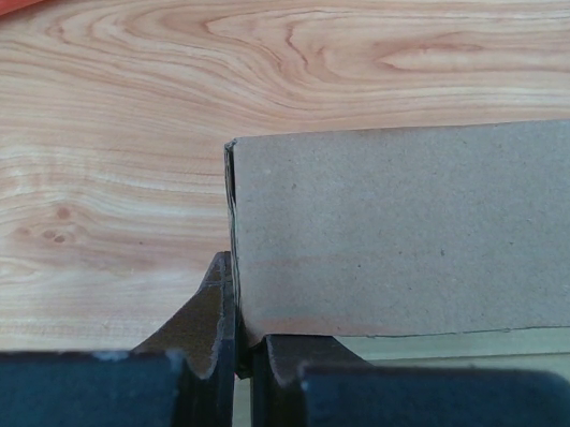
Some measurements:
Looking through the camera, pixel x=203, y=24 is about 21.8 centimeters away.
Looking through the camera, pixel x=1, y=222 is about 19.2 centimeters away.
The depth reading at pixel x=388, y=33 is 21.9 centimeters.
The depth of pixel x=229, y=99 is 20.9 centimeters.
